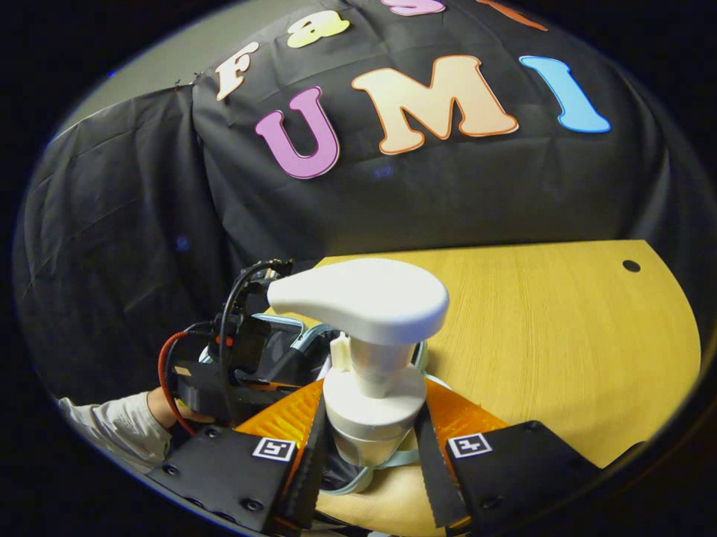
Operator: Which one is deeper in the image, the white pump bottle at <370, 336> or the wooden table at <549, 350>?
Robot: wooden table
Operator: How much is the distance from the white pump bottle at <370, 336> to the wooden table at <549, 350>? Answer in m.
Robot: 0.388
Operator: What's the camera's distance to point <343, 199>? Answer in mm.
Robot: 739
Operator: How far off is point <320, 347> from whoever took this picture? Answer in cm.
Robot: 41.2
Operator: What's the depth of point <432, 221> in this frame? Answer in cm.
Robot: 67.2
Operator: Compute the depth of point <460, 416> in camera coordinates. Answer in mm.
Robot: 83
